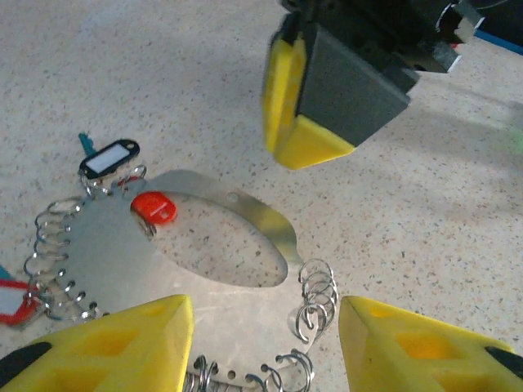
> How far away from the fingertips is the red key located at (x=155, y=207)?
Approximately 14.9 centimeters.
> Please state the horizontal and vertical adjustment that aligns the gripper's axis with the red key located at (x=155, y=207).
Left by 7.7 centimeters and down by 3.5 centimeters.
